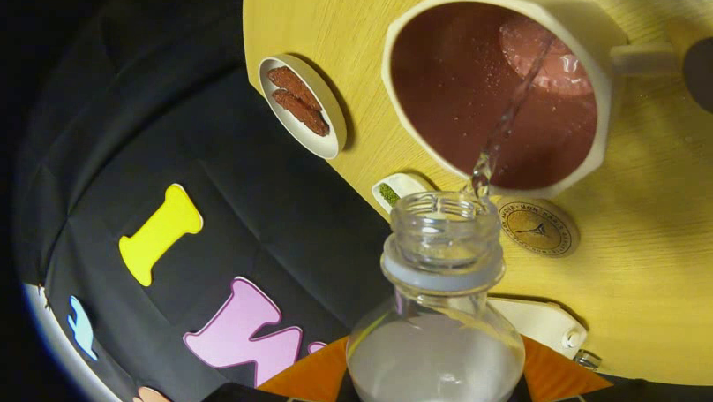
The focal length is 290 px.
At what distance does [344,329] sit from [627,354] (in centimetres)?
59.8

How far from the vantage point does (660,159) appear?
10.2cm

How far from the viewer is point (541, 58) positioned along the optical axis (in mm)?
115

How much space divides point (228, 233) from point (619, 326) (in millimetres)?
799

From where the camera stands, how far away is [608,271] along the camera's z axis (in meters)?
0.199

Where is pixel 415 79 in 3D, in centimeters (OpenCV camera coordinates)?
(2.0, -5.5, 10.4)

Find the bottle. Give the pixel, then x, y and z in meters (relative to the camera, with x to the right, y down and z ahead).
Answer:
[437,348], at (0.023, 0.054, 0.078)

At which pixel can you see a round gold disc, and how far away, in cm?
(537, 227), 23.6 cm

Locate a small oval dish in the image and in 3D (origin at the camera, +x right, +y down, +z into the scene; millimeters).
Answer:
[304,105], at (-86, -163, 415)

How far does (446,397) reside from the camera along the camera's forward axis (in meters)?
0.069

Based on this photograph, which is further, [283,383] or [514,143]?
[514,143]

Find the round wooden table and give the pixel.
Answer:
[704, 261]

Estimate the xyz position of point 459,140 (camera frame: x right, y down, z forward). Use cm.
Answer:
(4.3, -3.1, 11.7)

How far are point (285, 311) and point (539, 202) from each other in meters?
0.584

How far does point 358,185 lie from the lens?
55.7 centimetres

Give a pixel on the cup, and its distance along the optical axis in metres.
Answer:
(502, 88), 0.127 metres

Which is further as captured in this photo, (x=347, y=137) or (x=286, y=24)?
(x=347, y=137)

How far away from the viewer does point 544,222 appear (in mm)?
225

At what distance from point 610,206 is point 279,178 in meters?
0.670

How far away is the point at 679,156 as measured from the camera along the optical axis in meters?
0.087

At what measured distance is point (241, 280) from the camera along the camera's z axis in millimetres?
622

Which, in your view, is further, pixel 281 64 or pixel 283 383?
pixel 281 64
